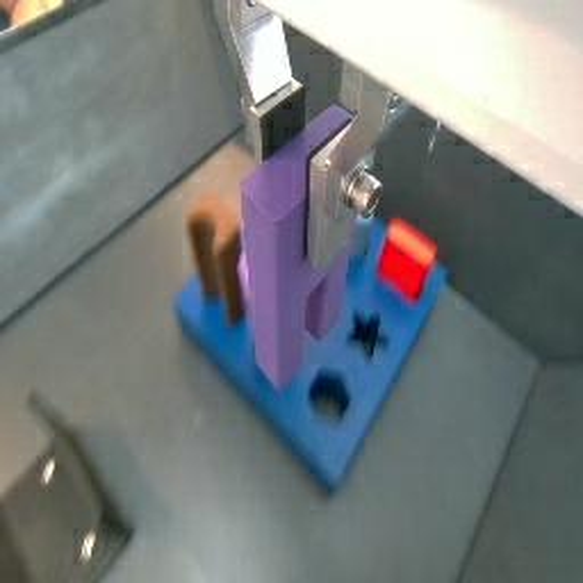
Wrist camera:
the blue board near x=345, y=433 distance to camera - 34 centimeters
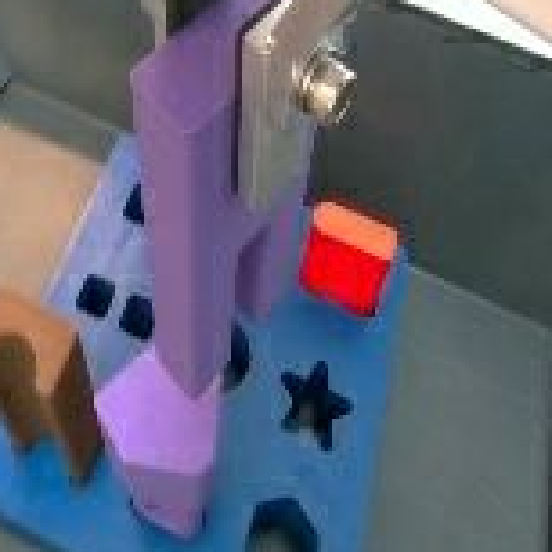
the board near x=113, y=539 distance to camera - 31 centimeters
